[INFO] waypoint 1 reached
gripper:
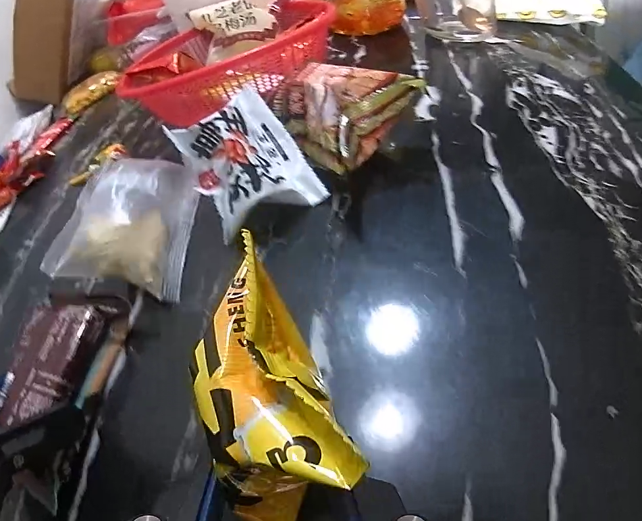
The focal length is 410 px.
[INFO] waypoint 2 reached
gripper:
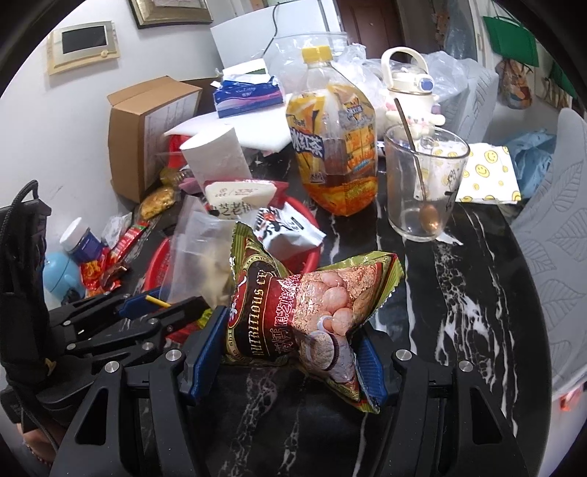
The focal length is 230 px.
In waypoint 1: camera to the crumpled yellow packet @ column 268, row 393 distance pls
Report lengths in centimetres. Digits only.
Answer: 8.7
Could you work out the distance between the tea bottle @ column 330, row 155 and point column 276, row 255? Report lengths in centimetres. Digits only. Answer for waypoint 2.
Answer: 11.6
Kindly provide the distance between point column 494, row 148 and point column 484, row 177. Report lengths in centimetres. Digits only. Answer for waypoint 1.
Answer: 2.9
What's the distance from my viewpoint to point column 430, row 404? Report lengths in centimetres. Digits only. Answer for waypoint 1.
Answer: 12.6
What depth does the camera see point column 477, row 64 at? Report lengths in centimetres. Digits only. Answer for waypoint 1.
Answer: 28.5
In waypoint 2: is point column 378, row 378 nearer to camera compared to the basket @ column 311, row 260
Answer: yes
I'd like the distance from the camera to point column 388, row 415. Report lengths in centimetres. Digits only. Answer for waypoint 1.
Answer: 12.7
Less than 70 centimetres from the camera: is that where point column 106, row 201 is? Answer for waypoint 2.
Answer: yes
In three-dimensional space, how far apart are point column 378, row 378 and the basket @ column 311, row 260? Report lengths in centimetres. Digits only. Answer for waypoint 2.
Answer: 10.9
